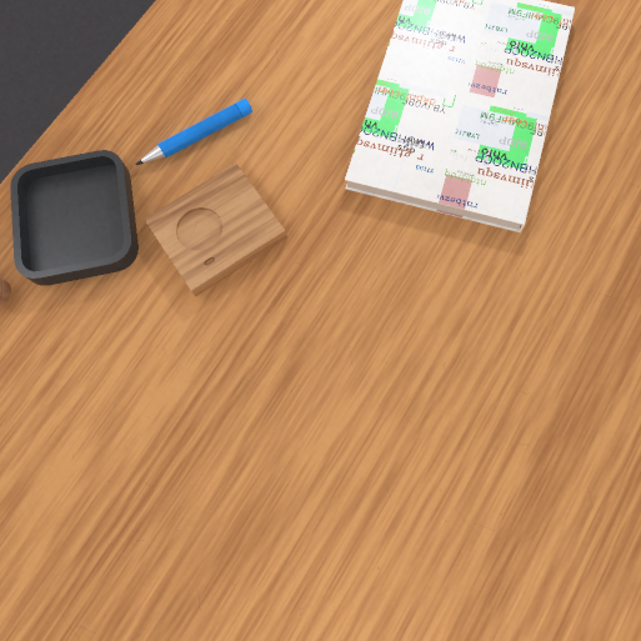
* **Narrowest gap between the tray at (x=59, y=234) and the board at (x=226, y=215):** 0.01 m
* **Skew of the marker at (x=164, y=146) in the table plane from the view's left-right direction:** 31 degrees
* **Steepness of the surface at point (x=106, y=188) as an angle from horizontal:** 0 degrees
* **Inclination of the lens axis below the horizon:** 73 degrees
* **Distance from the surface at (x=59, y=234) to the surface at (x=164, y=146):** 0.12 m
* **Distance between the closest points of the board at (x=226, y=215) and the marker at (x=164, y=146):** 0.04 m
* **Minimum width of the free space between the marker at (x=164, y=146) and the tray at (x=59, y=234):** 0.01 m
